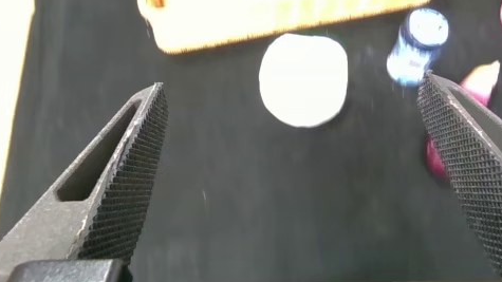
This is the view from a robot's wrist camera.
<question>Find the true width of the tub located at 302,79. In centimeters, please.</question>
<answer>Around 10.4 cm.</answer>
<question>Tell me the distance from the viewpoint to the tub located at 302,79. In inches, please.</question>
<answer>Around 15.8 in.</answer>
